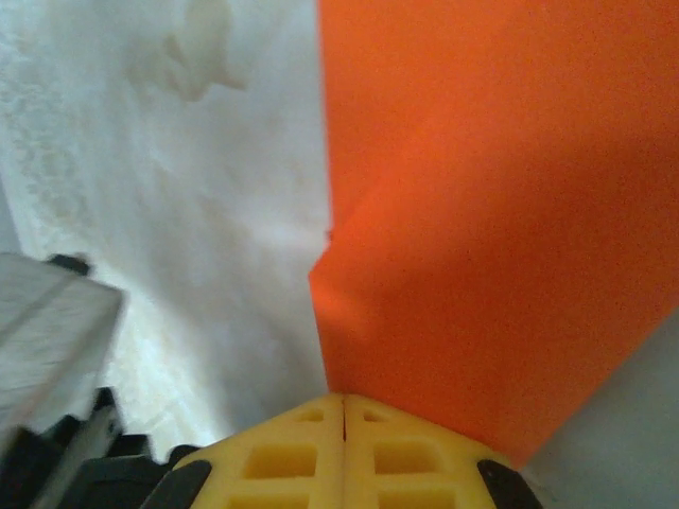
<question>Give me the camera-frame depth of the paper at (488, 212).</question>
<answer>5.8cm</answer>
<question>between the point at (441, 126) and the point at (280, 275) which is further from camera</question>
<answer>the point at (280, 275)</answer>
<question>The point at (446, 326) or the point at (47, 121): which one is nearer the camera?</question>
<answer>the point at (446, 326)</answer>
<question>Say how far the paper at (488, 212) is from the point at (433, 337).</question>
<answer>2.3cm</answer>
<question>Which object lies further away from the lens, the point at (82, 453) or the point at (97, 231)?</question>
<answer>the point at (97, 231)</answer>
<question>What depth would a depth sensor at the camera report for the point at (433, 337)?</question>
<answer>6.9cm</answer>
